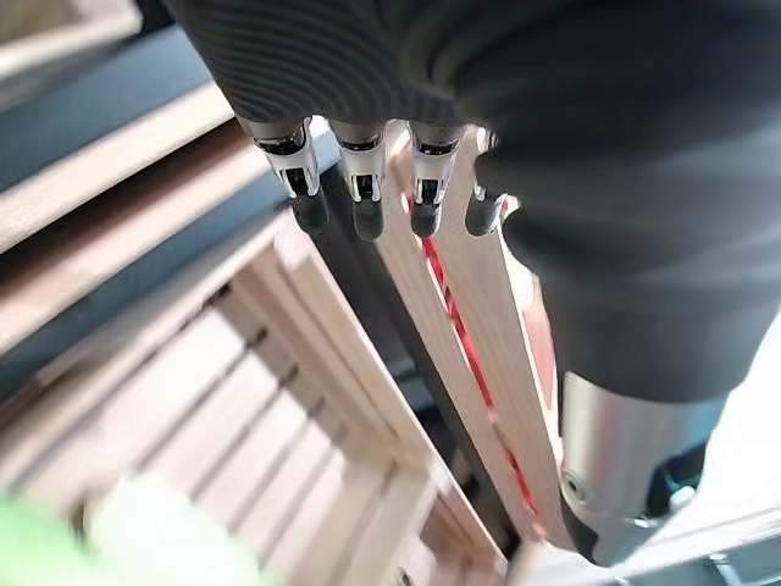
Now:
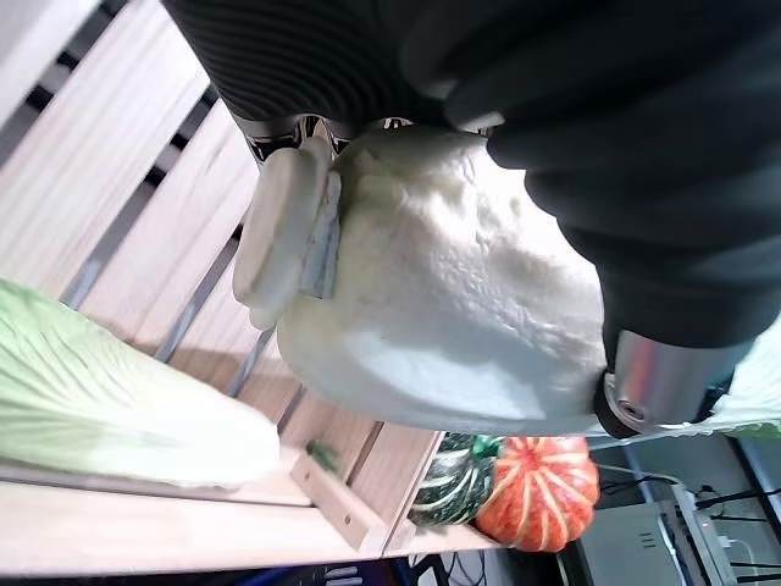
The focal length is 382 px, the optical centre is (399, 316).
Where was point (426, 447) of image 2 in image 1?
out of view
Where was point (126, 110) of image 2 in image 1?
[170, 364]
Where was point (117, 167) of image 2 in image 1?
[151, 400]
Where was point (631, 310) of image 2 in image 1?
on the gripper
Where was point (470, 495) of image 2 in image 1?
out of view
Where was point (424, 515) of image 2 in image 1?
out of view
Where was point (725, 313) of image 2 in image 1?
on the gripper
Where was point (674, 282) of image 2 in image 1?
on the gripper
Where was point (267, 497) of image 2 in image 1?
out of view
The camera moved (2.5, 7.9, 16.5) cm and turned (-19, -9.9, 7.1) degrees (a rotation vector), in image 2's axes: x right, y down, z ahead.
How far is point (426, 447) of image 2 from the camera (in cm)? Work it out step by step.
In image 1: out of view, so can't triangulate
Depth ~ 38.6 cm
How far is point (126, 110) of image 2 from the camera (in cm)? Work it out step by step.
In image 1: (170, 364)
Lens distortion: small
Corrected for the turn = (170, 364) rotated by (19, 9.9, -7.1) degrees = (251, 259)
Disparity in y = 259 - 110 = 149 px
Pixels from centre = 259 - 316 = -57 px
Depth = (focal length * move down - pixels from centre * move ahead) / disparity = (382 * 7.9 - (-57) * 16.5) / 149 = (3017.8 - (-940.5)) / 149 = 3958.3 / 149 = 26.6 cm
